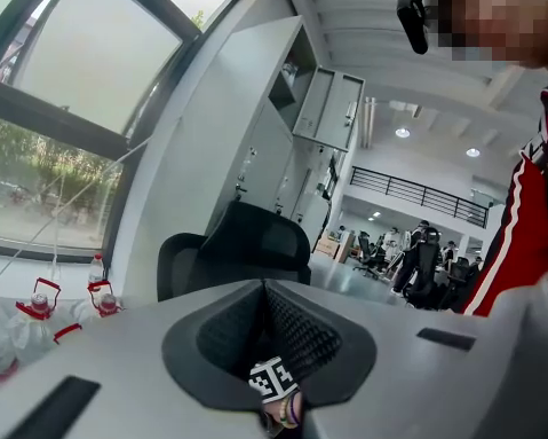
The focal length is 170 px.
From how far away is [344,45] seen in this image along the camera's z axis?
128.4 centimetres

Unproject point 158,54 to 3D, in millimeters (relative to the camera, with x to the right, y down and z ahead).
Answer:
(-707, -992, 642)

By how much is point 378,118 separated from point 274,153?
22.015 feet

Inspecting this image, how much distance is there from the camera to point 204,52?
69.2cm

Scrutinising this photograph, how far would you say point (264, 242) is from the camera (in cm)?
54.2

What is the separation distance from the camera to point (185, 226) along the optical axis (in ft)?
1.726

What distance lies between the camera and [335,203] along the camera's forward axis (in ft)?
19.663

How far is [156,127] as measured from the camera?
0.760 meters

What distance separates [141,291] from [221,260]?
0.502 meters

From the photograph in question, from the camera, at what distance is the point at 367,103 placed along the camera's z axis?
4.564 metres

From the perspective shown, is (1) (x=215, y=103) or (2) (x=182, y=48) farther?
(2) (x=182, y=48)

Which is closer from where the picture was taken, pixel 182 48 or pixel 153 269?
pixel 153 269

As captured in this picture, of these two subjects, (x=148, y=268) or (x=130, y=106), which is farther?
(x=130, y=106)

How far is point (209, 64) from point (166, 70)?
373mm

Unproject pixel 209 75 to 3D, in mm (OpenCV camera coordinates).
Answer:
(-294, -663, 606)

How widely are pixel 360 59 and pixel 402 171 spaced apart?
5162 millimetres

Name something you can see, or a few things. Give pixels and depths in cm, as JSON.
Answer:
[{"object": "chair", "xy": [233, 248], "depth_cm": 47.0}]

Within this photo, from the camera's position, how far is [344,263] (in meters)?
5.044
